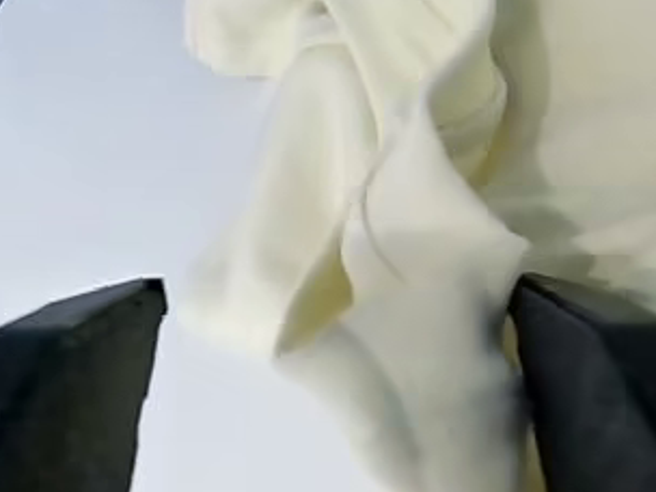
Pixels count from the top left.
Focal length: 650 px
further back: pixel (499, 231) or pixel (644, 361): pixel (499, 231)
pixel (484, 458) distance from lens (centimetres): 8
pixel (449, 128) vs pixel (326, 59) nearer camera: pixel (449, 128)
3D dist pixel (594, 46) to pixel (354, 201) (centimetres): 6
